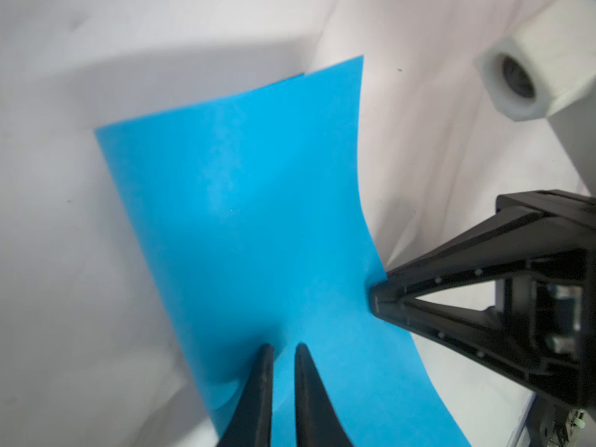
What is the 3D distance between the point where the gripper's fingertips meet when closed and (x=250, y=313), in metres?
0.02

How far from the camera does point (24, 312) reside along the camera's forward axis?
0.213 ft

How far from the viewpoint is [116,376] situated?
0.257ft

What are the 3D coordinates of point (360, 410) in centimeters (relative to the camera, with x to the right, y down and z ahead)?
(3.2, 9.0, 13.4)

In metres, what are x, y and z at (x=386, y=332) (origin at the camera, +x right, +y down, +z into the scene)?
(0.048, 0.056, 0.142)

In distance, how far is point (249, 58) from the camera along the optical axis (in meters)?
0.09

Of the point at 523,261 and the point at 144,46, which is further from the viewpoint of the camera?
the point at 523,261

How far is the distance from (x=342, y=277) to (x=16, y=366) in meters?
0.12

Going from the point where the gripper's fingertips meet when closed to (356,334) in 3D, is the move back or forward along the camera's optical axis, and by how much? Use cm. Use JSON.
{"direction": "forward", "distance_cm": 3.5}

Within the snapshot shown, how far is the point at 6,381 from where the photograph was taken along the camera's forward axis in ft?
0.21

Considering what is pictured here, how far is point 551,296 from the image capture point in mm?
103

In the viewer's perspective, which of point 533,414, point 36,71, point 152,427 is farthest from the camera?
point 533,414

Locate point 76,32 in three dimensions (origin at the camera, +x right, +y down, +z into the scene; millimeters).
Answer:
(-63, -51, 66)

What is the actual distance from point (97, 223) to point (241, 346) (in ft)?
0.21

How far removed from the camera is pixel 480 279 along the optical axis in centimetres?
10.7

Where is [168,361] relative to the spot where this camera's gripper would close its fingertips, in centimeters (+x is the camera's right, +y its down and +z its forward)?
(-4.0, -0.3, -0.9)

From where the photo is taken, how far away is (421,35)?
14.8cm

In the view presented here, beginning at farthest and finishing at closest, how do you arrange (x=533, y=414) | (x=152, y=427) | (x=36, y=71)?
(x=533, y=414)
(x=152, y=427)
(x=36, y=71)

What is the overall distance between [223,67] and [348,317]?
0.12m

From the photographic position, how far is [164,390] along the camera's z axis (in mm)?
86

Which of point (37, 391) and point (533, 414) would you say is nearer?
point (37, 391)

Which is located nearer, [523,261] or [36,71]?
[36,71]

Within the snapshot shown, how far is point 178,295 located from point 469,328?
5.08 inches

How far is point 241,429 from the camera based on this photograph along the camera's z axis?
60 millimetres

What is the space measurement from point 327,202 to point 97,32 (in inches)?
3.71

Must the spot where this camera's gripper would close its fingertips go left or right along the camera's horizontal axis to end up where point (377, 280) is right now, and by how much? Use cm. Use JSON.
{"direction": "right", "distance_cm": 4.8}
